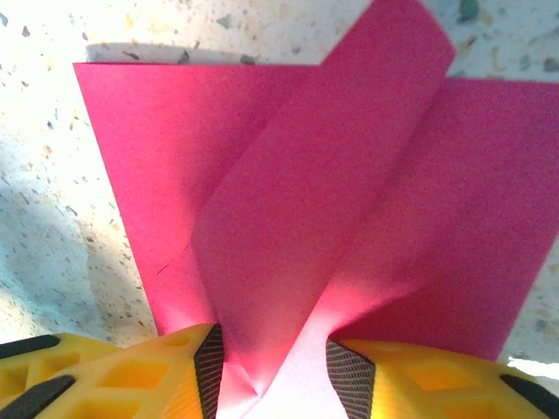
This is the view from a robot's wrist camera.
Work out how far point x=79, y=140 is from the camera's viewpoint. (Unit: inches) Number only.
3.1
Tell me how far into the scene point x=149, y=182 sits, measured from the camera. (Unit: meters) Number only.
0.076
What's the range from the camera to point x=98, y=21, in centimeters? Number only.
6.1
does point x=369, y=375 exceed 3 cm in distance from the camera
Yes
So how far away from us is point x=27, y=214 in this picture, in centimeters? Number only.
10.4
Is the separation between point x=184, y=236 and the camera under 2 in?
No
